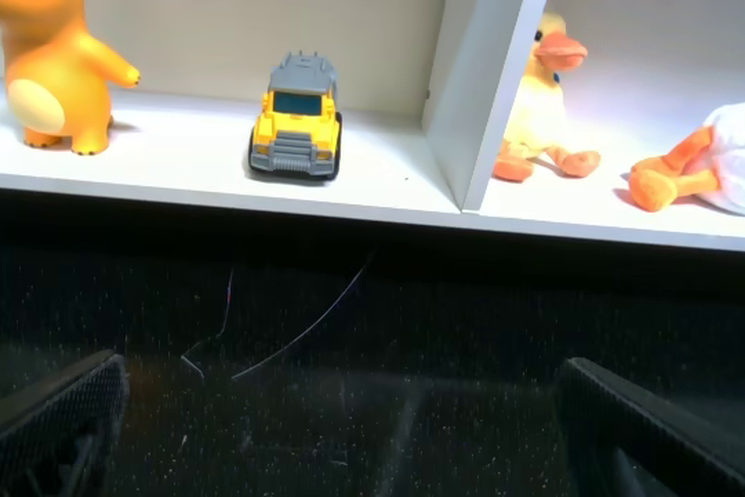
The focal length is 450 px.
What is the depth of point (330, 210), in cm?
29.8
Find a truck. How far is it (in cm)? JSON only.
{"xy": [294, 118], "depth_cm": 29.6}
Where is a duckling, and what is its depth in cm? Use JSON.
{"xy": [544, 95], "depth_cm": 33.9}
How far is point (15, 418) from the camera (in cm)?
7.1
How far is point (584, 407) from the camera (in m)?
0.087
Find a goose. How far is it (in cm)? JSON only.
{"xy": [709, 152], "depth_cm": 30.9}
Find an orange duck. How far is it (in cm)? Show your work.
Position in the image: (55, 69)
Endpoints: (6, 87), (103, 44)
Apparent size = sqrt((103 - 6)**2 + (87 - 44)**2) = 106 px
Actual size ~ 6.8 cm
Distance = focal length * actual size / apparent size = 450 * 6.8 / 106 = 28.9 cm
